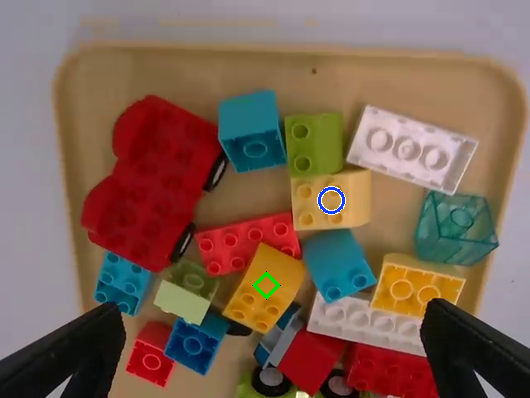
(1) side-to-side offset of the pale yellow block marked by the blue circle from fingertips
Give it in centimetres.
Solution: Right 3.3 cm.
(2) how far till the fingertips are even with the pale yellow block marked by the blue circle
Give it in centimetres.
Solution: 9.4 cm.
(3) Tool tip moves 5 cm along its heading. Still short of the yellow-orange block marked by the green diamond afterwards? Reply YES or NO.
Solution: YES.
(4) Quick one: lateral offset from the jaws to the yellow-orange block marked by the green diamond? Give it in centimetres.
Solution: Left 0.4 cm.
